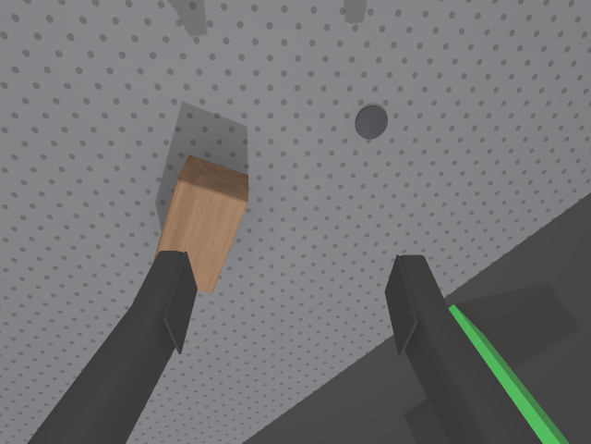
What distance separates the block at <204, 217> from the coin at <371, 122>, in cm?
roughly 11.8 centimetres
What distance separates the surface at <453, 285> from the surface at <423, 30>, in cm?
roughly 19.8 centimetres
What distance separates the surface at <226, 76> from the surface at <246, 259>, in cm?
roughly 12.5 centimetres
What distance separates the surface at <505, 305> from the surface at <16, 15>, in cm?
roughly 191.4 centimetres
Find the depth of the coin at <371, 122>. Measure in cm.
I'd estimate 21.7 centimetres.
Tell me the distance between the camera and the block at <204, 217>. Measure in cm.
About 18.9 centimetres from the camera.
